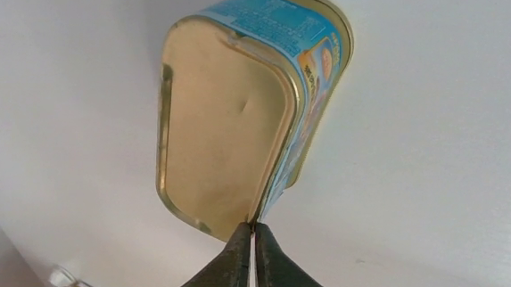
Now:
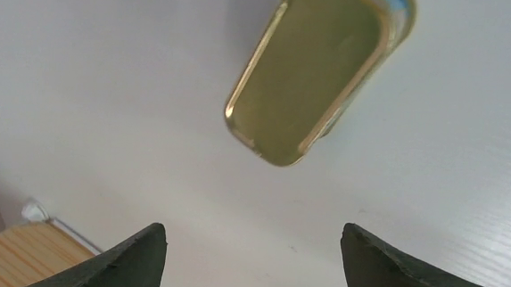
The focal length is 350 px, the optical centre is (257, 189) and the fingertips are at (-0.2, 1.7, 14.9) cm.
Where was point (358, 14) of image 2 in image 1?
[251, 73]
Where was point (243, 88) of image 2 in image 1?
[166, 169]
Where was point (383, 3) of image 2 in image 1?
[272, 55]
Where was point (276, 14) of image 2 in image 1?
[165, 95]
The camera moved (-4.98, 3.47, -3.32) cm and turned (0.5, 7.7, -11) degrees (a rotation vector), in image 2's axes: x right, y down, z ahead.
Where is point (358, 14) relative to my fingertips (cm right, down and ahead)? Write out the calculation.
Match in image 1: (251, 73)
Lens distortion: small
Corrected for the turn = (251, 73) rotated by (-0.5, -7.7, 11) degrees = (226, 72)
Shift in x = 226 − 358 = -132 px
Pixels from centre = 226 − 257 = -31 px
Depth = (focal length × move right − pixels from centre × move ahead) / shift = (350 × (-4.98) − (-31) × (-3.32)) / (-132) = (-1743 − 102.92) / (-132) = -1845.92 / (-132) = 14.0 cm
Right of the camera = (x − centre x) × depth / focal length = (358 − 257) × 14.0 / 350 = 4.0 cm
Down from the camera = (y − centre y) × depth / focal length = (14 − 189) × 14.0 / 350 = -7.0 cm
From the fingertips = (right, down, depth) − fingertips = (4.0, -7.0, 14.0) − (-0.2, 1.7, 14.9) = (4.2, -8.7, -0.9) cm
If I closed now, would that point be between the fingertips? no
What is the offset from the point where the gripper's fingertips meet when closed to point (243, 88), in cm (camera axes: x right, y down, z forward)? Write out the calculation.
Match in image 1: (166, 169)
Lens distortion: small
Corrected for the turn = (166, 169) rotated by (-0.5, -7.7, 11) degrees = (120, 149)
Shift in x = 120 − 243 = -123 px
Pixels from centre = 120 − 257 = -137 px
Depth = (focal length × move right − pixels from centre × move ahead) / shift = (350 × (-4.98) − (-137) × (-3.32)) / (-123) = (-1743 − 454.84) / (-123) = -2197.84 / (-123) = 17.9 cm
Right of the camera = (x − centre x) × depth / focal length = (243 − 257) × 17.9 / 350 = -0.7 cm
Down from the camera = (y − centre y) × depth / focal length = (88 − 189) × 17.9 / 350 = -5.2 cm
From the fingertips = (right, down, depth) − fingertips = (-0.7, -5.2, 17.9) − (-0.2, 1.7, 14.9) = (-0.5, -6.9, 3.0) cm
If I closed now, would that point be between the fingertips? no
